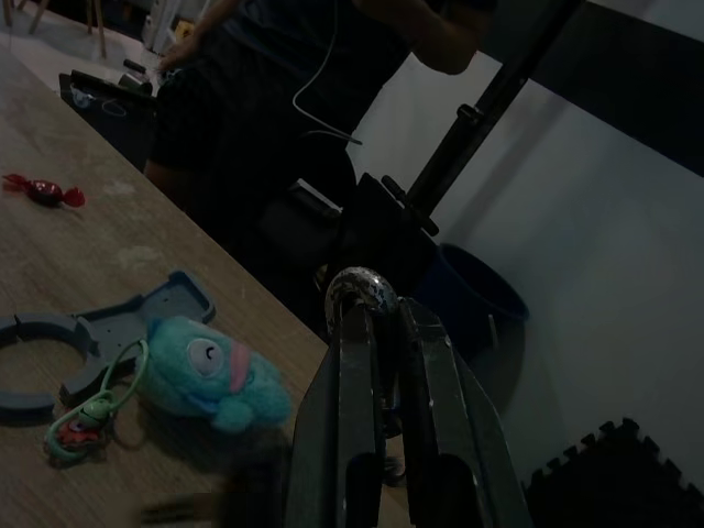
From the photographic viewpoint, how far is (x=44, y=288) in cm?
30.1

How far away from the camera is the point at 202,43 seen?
2.897 ft

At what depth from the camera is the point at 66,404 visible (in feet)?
0.79

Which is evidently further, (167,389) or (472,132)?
(472,132)

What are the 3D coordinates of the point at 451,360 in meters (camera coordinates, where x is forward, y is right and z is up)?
(0.081, 0.018, -0.018)

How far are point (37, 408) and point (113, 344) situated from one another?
0.05 metres

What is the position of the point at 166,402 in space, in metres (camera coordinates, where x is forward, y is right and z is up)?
(0.244, -0.104, -0.077)

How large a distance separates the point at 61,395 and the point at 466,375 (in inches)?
9.96

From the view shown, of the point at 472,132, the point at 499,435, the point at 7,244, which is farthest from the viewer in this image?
the point at 472,132

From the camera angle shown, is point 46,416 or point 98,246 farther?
point 98,246

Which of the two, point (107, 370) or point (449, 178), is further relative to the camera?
point (449, 178)

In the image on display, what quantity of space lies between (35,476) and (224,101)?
0.74m

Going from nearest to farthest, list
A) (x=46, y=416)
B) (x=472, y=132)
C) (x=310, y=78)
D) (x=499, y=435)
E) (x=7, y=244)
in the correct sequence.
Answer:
(x=499, y=435) < (x=46, y=416) < (x=7, y=244) < (x=310, y=78) < (x=472, y=132)

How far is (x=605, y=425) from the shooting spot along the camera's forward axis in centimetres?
102.6

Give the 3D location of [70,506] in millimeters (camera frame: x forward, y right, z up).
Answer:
(213, -138, -118)

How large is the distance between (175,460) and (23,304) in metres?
0.14

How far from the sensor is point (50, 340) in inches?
10.70

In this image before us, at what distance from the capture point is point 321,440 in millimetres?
67

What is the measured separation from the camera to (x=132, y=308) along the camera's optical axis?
1.017 feet

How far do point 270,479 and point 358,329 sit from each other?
22.2cm

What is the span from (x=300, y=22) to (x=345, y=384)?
2.940ft

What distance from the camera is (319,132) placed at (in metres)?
0.85

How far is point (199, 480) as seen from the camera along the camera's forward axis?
0.825 ft
